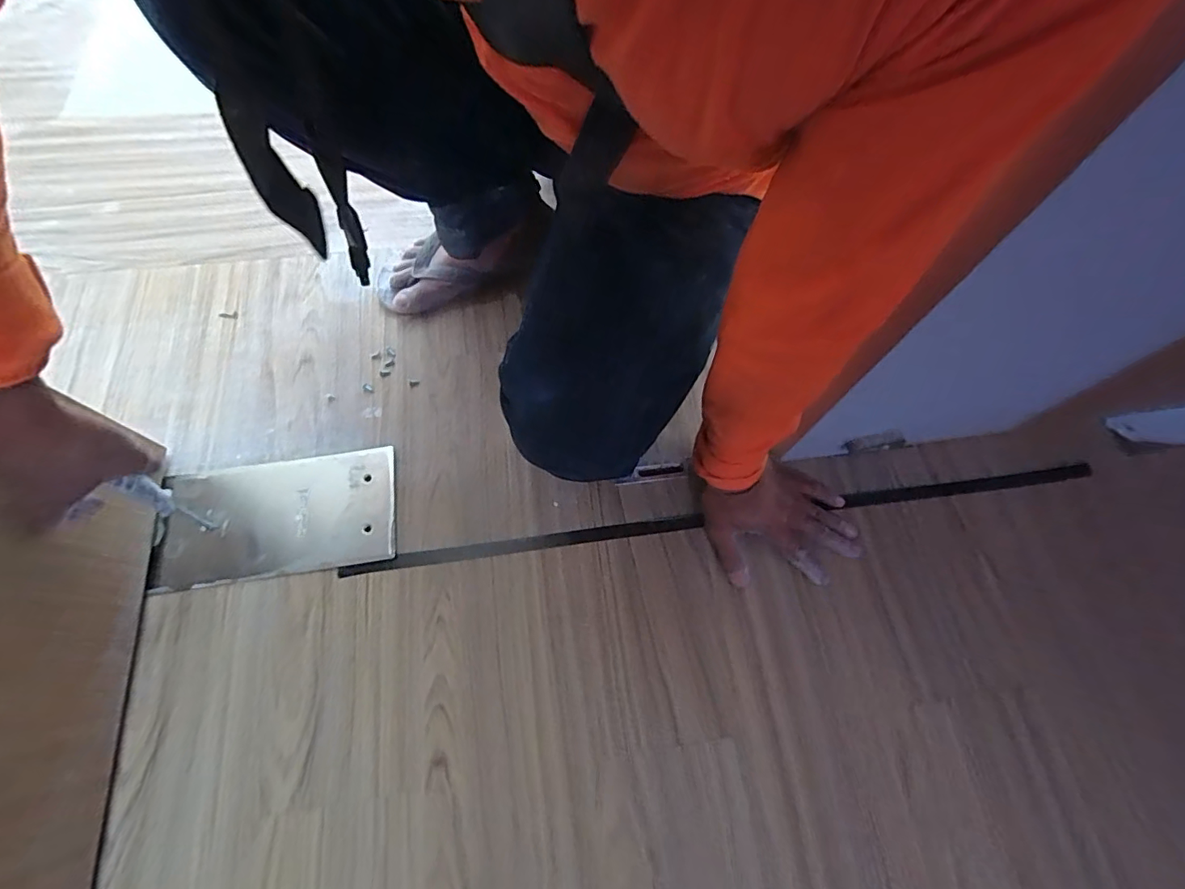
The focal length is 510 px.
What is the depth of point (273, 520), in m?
0.548
